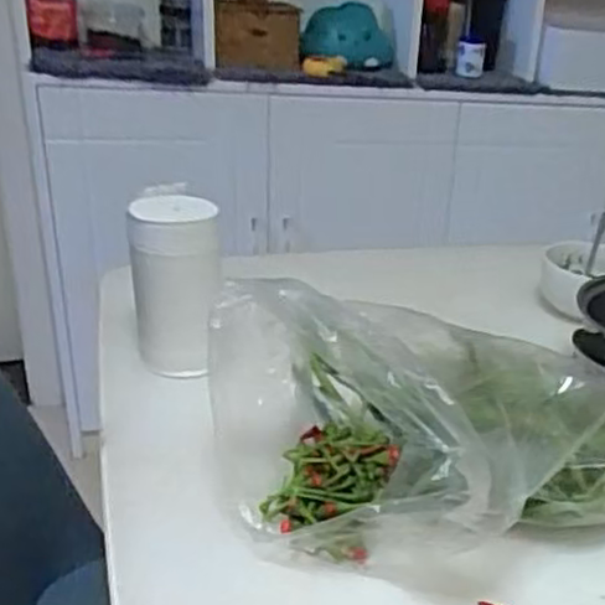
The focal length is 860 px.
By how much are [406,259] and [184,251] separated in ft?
1.262

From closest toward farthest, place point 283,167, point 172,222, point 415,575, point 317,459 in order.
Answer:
point 415,575 < point 317,459 < point 172,222 < point 283,167

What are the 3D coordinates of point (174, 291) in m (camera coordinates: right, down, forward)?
(-0.099, -0.006, 0.712)

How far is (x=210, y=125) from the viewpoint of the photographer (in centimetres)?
163.9

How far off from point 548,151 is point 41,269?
3.515ft

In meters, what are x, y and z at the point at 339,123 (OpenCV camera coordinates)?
(0.077, -0.335, 1.708)

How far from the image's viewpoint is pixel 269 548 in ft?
1.720

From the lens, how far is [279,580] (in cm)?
51.1

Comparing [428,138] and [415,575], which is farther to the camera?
[428,138]

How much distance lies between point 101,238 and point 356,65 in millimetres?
585

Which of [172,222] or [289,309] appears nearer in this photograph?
[289,309]

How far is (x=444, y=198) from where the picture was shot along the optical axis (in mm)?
1800

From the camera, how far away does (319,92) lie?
5.582ft

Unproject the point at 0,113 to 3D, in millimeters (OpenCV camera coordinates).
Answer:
(-552, -341, 1790)

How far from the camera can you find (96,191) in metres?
1.639

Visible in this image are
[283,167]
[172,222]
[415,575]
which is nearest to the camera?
[415,575]

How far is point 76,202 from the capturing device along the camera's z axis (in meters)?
1.667

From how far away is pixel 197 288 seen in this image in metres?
0.711

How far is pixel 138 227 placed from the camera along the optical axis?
2.251ft

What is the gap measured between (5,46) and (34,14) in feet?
0.366

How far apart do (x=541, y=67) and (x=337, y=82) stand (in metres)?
0.447

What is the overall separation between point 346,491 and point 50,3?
1258 mm

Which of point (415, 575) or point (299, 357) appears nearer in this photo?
point (415, 575)
